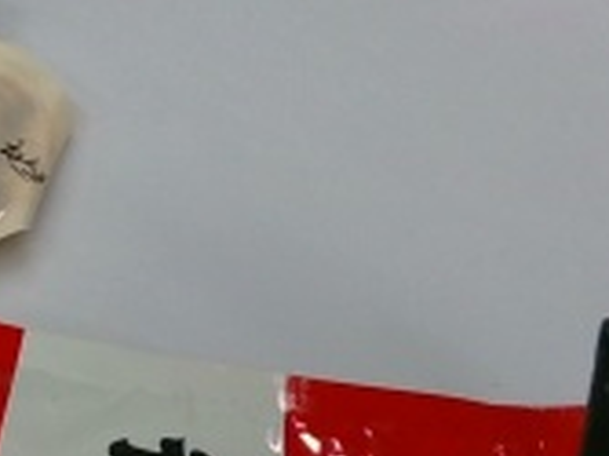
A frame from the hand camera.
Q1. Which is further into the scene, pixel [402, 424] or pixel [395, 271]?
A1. Pixel [395, 271]

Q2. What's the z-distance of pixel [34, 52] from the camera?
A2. 0.230 metres

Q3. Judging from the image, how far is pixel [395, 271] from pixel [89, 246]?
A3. 0.078 metres

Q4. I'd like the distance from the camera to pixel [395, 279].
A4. 0.205 metres

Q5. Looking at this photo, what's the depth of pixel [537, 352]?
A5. 0.201 metres

